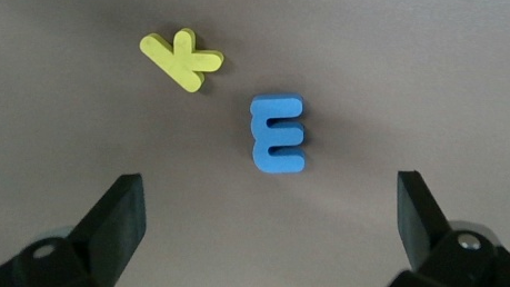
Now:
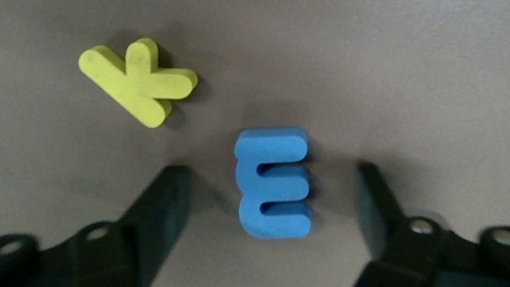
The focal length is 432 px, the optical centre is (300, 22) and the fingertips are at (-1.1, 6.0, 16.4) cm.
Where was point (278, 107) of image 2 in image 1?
[283, 78]
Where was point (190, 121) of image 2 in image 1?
[218, 87]
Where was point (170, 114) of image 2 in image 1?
[204, 82]
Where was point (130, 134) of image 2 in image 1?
[174, 97]
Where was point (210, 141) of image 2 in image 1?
[233, 102]
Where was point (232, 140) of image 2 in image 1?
[249, 101]
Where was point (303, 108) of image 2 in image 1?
[301, 79]
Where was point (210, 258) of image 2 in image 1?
[229, 186]
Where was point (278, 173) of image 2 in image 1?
[281, 126]
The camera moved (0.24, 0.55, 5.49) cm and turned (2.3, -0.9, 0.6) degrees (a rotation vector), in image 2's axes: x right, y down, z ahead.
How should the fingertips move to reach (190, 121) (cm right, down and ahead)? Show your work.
Match in image 1: (218, 87)
Lens distortion: small
Without the rotation = (218, 87) rotated by (-2.3, 0.9, -0.6) degrees = (225, 105)
Disparity in x = 225 - 190 = 35 px
Pixels from centre = 225 - 300 = -75 px
Depth = (focal length * move right - pixels from centre * move ahead) / disparity = (432 * 0.24 - (-75) * 5.49) / 35 = (103.68 - (-411.75)) / 35 = 515.43 / 35 = 14.7 cm
Right of the camera = (x - centre x) * depth / focal length = (190 - 300) * 14.7 / 432 = -3.7 cm
Down from the camera = (y - centre y) * depth / focal length = (121 - 22) * 14.7 / 432 = 3.4 cm
From the fingertips = (right, down, depth) - fingertips = (-3.7, 3.4, 14.7) - (-1.1, 6.0, 16.4) = (-2.6, -2.6, -1.7) cm
Between the fingers? no
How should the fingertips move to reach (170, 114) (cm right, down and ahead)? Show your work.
Match in image 1: (204, 82)
Lens distortion: small
Without the rotation = (204, 82) rotated by (-2.3, 0.9, -0.6) degrees = (211, 101)
Disparity in x = 211 - 170 = 41 px
Pixels from centre = 211 - 300 = -89 px
Depth = (focal length * move right - pixels from centre * move ahead) / disparity = (432 * 0.24 - (-89) * 5.49) / 41 = (103.68 - (-488.61)) / 41 = 592.29 / 41 = 14.4 cm
Right of the camera = (x - centre x) * depth / focal length = (170 - 300) * 14.4 / 432 = -4.3 cm
Down from the camera = (y - centre y) * depth / focal length = (114 - 22) * 14.4 / 432 = 3.1 cm
From the fingertips = (right, down, depth) - fingertips = (-4.3, 3.1, 14.4) - (-1.1, 6.0, 16.4) = (-3.2, -2.9, -2.0) cm
Between the fingers? no
